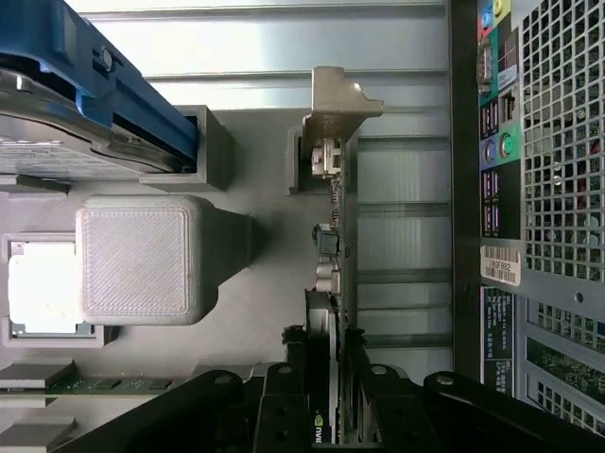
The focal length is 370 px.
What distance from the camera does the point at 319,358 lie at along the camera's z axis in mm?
137

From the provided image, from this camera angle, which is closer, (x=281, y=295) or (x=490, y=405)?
(x=490, y=405)

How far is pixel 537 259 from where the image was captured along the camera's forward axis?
157 millimetres

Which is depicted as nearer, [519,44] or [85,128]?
[85,128]

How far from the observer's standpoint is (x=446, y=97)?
0.22 m

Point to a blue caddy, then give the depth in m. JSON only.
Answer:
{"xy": [95, 85], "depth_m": 0.091}

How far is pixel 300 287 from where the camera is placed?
219 millimetres

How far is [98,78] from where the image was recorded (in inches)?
3.62

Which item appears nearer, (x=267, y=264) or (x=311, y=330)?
(x=311, y=330)

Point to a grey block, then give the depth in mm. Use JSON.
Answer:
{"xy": [138, 259], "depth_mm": 78}

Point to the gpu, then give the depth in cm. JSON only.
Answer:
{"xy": [333, 247], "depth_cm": 15.0}

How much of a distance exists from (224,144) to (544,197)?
0.16 m

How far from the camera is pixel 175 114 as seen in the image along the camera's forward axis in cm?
15.2

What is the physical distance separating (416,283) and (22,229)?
0.771 ft

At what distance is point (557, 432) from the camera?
0.08m

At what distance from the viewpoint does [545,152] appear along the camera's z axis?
0.15 metres

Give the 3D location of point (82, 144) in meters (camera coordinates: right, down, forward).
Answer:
(-0.070, -0.028, 0.118)

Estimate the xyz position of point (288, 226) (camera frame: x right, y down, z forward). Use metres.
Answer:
(-0.007, -0.002, 0.219)

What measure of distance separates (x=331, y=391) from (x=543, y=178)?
120mm

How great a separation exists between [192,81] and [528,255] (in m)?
0.20
